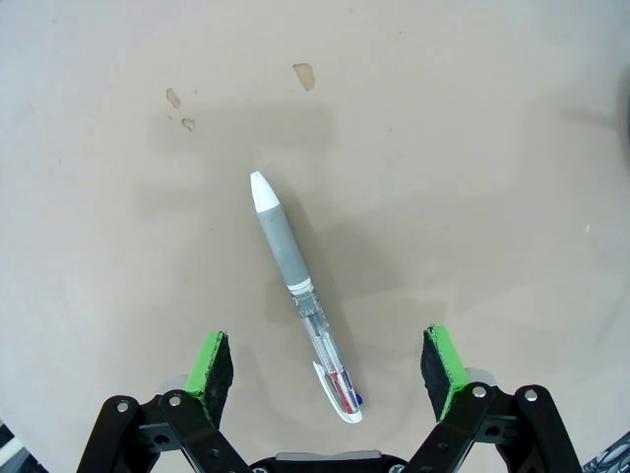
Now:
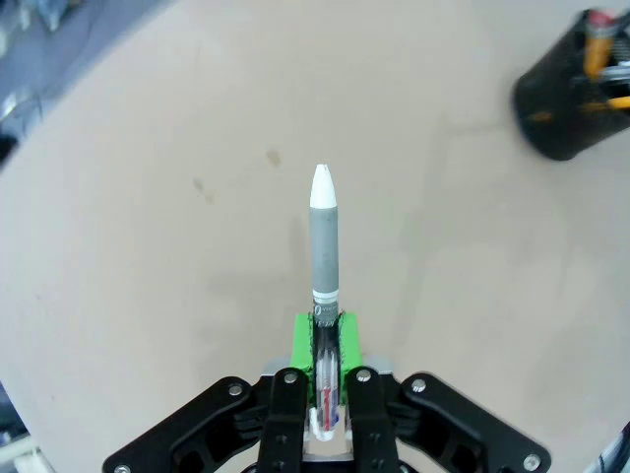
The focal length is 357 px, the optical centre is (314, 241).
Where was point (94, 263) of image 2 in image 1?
[19, 195]
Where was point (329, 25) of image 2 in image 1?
out of view
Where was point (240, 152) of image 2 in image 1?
[253, 52]
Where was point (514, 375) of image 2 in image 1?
hidden
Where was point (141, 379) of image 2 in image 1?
[82, 352]
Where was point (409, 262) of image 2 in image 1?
[466, 276]
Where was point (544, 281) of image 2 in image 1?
[592, 323]
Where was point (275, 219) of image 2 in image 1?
[291, 175]
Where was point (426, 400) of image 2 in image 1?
on the gripper
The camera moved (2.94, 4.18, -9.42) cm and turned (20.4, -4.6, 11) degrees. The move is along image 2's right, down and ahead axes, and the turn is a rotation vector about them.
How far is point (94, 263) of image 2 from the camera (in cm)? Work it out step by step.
Same point in image 1: (19, 195)
Lens distortion: too large to triangulate
Depth ≈ 24.9 cm
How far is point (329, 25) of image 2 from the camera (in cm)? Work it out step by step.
Same point in image 1: out of view, so can't triangulate
Depth ≈ 24.7 cm
